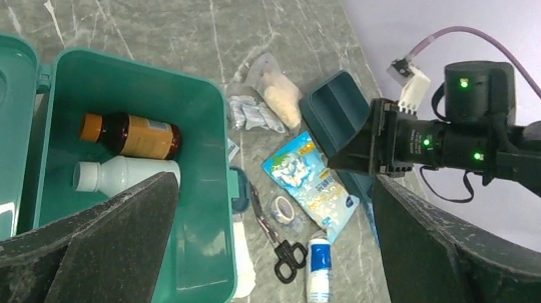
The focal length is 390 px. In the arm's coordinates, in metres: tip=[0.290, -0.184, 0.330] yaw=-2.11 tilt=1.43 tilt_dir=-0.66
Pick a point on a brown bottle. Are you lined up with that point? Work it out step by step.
Brown bottle: pixel (130, 136)
Where the gripper would land if it went straight down: (75, 282)
Gap right in the picture ≈ 0.008 m
Gap up in the picture ≈ 0.141 m
Picture right, in the arm's axes = (cos(yaw), sin(yaw)) = (cos(-2.11), sin(-2.11)) = (-0.513, -0.858)
Picture up, in the arm's axes = (-sin(yaw), cos(yaw)) = (0.858, -0.513)
Move = gap right * picture right + gap up * picture up = 0.008 * (-0.513, -0.858) + 0.141 * (0.858, -0.513) = (0.117, -0.079) m
Goal = tip + move = (0.290, -0.184) + (0.117, -0.079) = (0.407, -0.263) m
Length of the move = sqrt(0.117^2 + (-0.079)^2) = 0.141 m
Lined up (within 0.02 m)? 0.141 >= 0.02, so no
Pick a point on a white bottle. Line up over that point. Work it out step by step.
White bottle: pixel (121, 172)
Where the gripper would land if it went straight down: (75, 282)
Gap right in the picture ≈ 0.007 m
Gap up in the picture ≈ 0.101 m
Picture right, in the arm's axes = (cos(yaw), sin(yaw)) = (cos(-2.11), sin(-2.11)) = (-0.513, -0.858)
Picture up, in the arm's axes = (-sin(yaw), cos(yaw)) = (0.858, -0.513)
Move = gap right * picture right + gap up * picture up = 0.007 * (-0.513, -0.858) + 0.101 * (0.858, -0.513) = (0.083, -0.058) m
Goal = tip + move = (0.290, -0.184) + (0.083, -0.058) = (0.373, -0.242) m
Length of the move = sqrt(0.083^2 + (-0.058)^2) = 0.101 m
Already lined up (within 0.02 m)? 0.101 >= 0.02, so no
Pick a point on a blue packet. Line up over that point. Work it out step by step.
Blue packet: pixel (297, 167)
Where the gripper would land if it went straight down: (75, 282)
Gap right in the picture ≈ 0.261 m
Gap up in the picture ≈ 0.192 m
Picture right, in the arm's axes = (cos(yaw), sin(yaw)) = (cos(-2.11), sin(-2.11)) = (-0.513, -0.858)
Picture up, in the arm's axes = (-sin(yaw), cos(yaw)) = (0.858, -0.513)
Move = gap right * picture right + gap up * picture up = 0.261 * (-0.513, -0.858) + 0.192 * (0.858, -0.513) = (0.031, -0.322) m
Goal = tip + move = (0.290, -0.184) + (0.031, -0.322) = (0.321, -0.506) m
Length of the move = sqrt(0.031^2 + (-0.322)^2) = 0.323 m
Already lined up (within 0.02 m)? 0.323 >= 0.02, so no
